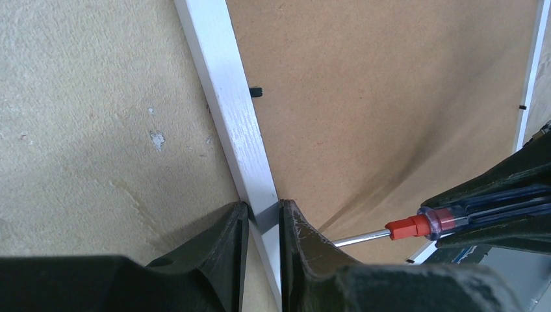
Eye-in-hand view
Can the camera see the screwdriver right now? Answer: Yes
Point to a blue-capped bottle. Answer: No blue-capped bottle in view
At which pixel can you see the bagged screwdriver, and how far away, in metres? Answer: Not in the image
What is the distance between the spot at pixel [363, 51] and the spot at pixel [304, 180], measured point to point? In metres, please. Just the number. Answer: 0.079
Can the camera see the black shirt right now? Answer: No
